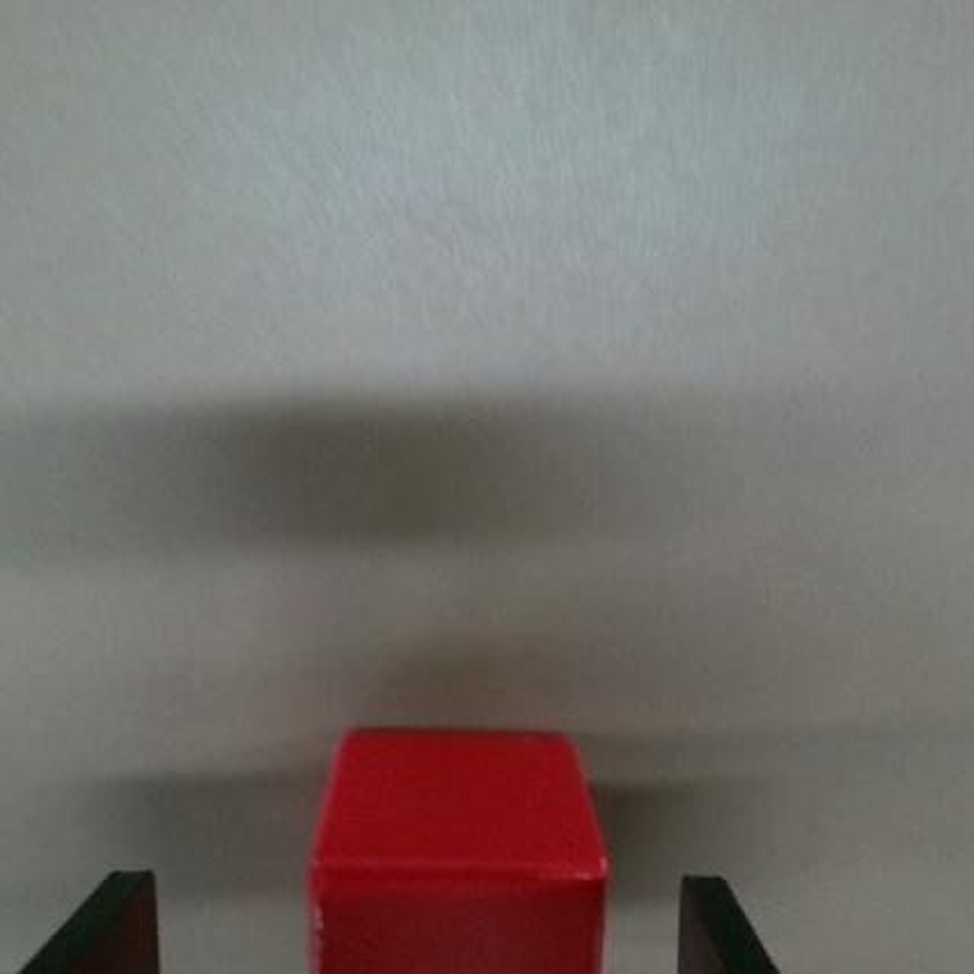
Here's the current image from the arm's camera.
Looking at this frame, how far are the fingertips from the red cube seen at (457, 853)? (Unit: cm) 3 centimetres
